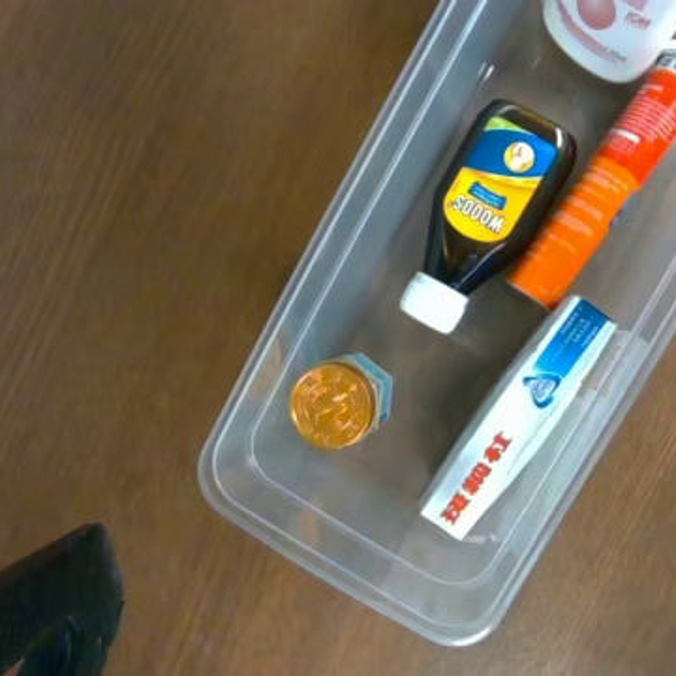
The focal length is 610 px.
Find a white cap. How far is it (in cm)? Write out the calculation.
Pixel: (430, 301)
Opposite edges: (406, 288), (460, 318)
Apparent size = √((460 - 406)² + (318 - 288)²) = 62 px
Physical size ≈ 3.0 cm
Depth = focal length · physical size / apparent size = 610 · 3.0 / 62 = 29.5 cm
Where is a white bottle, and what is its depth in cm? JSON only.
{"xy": [611, 34], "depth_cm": 27.5}
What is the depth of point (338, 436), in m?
0.280
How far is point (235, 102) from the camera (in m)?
0.338
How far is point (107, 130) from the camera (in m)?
0.346
